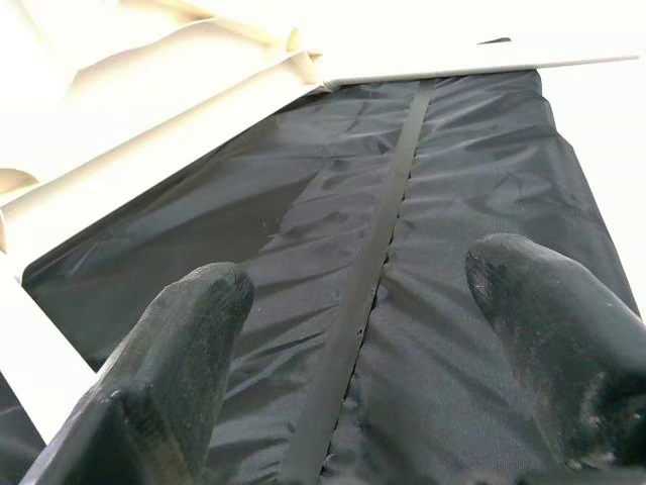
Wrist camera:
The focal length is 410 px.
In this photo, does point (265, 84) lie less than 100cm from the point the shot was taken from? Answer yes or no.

Yes.

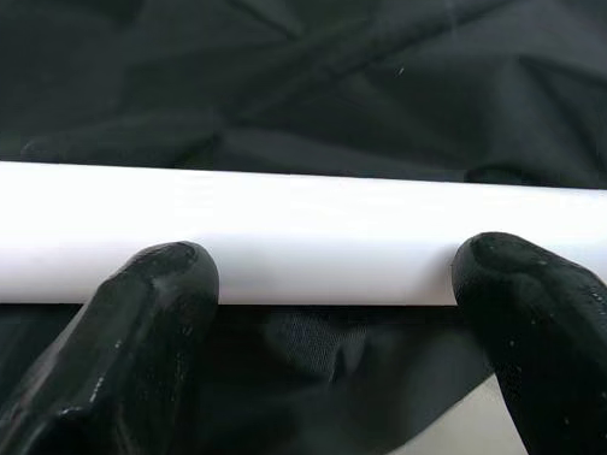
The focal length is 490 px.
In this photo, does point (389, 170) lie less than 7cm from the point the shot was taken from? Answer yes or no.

No.

